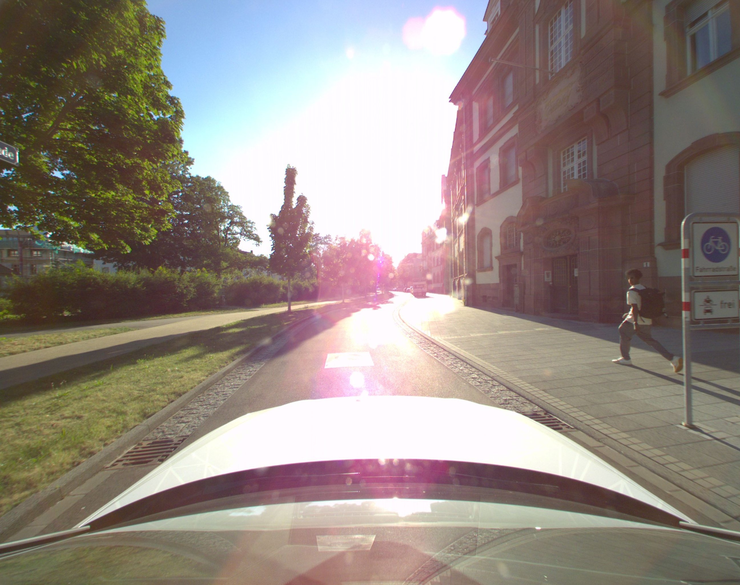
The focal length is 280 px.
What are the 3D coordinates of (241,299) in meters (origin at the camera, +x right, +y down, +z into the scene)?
(-11.00, 0.70, 22.73)

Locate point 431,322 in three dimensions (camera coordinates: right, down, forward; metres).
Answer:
(2.39, 1.30, 11.66)

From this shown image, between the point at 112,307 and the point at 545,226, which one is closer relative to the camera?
the point at 545,226

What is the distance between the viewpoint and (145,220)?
8929 mm

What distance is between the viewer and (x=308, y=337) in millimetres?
8963

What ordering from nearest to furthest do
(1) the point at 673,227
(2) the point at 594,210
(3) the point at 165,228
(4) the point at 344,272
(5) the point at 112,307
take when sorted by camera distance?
(1) the point at 673,227 → (2) the point at 594,210 → (3) the point at 165,228 → (5) the point at 112,307 → (4) the point at 344,272

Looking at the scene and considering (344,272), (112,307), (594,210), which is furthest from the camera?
(344,272)

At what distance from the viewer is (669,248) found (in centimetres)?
801

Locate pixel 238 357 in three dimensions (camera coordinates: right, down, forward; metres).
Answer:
(-3.09, 1.49, 6.26)

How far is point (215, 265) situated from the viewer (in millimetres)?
53339

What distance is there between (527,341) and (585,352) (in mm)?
1405

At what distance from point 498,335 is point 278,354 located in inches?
240

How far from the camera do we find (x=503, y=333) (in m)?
8.35

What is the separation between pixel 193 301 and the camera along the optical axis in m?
17.4

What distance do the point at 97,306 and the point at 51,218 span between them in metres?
5.39

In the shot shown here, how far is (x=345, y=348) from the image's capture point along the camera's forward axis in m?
7.01

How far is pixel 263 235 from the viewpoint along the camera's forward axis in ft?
185

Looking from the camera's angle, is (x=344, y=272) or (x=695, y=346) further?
(x=344, y=272)

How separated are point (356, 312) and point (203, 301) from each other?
10.2m

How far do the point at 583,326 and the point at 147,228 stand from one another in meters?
15.2

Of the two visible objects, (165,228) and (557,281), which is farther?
(557,281)

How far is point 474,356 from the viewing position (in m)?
6.07

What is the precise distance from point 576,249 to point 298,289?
26.7 metres
